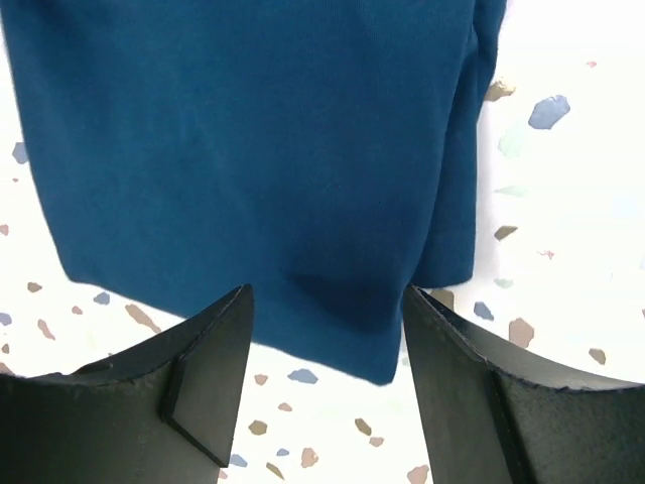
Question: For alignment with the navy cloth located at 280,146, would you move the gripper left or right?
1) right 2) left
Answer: 2)

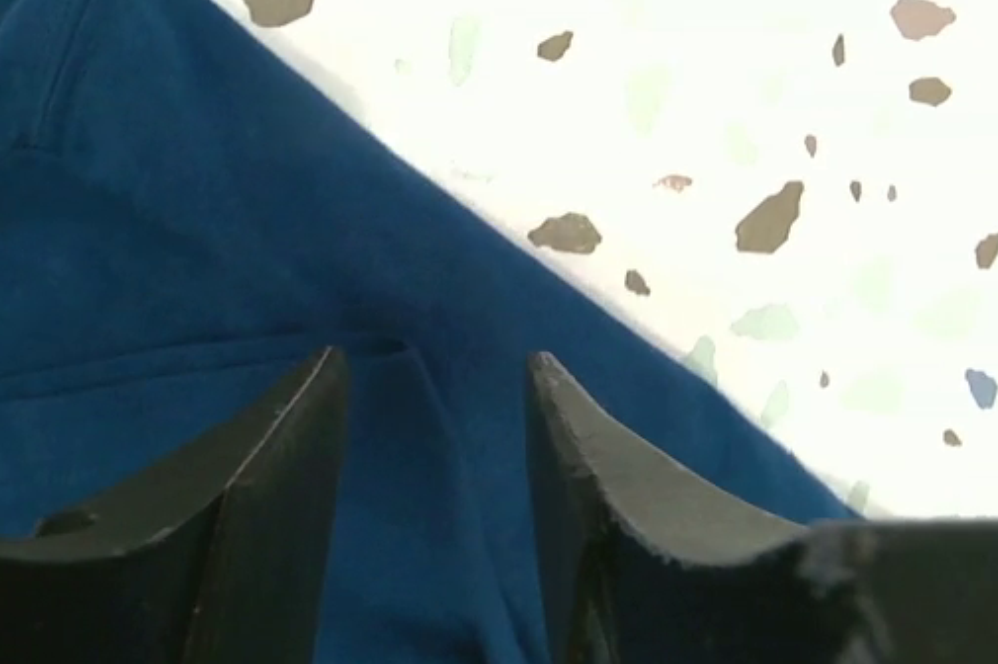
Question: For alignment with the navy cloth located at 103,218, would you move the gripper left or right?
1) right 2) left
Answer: 2)

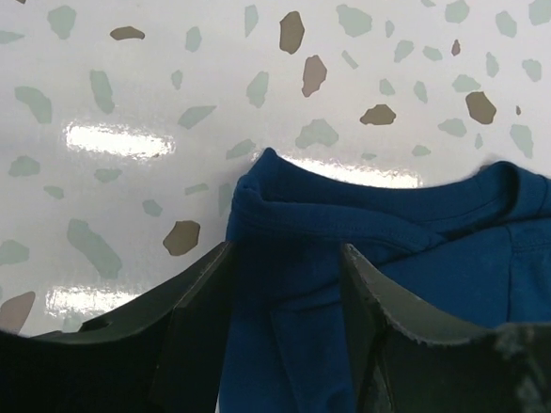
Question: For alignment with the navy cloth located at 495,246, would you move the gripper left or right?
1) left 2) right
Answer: 2)

